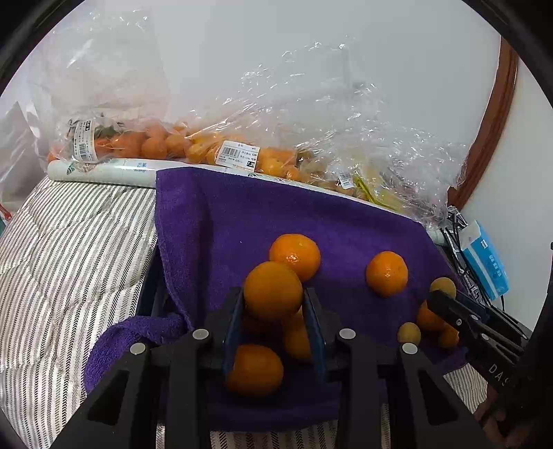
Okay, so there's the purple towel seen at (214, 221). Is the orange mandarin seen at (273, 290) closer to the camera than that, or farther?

Closer

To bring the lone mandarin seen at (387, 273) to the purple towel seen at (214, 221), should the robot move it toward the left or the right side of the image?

Left

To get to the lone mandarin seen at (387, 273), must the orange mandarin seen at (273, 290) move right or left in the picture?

Right

